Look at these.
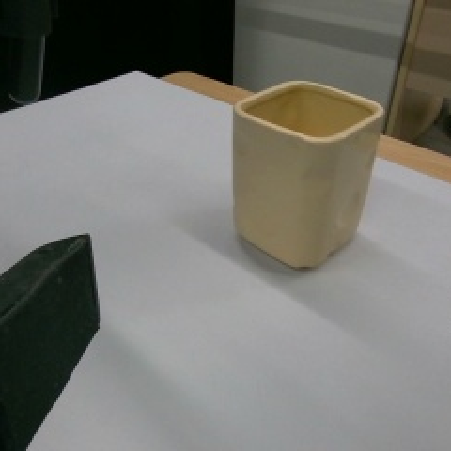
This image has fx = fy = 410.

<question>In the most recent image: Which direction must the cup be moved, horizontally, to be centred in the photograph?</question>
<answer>Left.</answer>
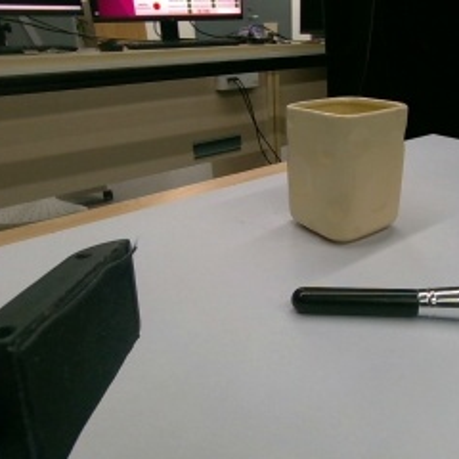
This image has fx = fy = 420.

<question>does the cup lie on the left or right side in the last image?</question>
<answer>Right.</answer>
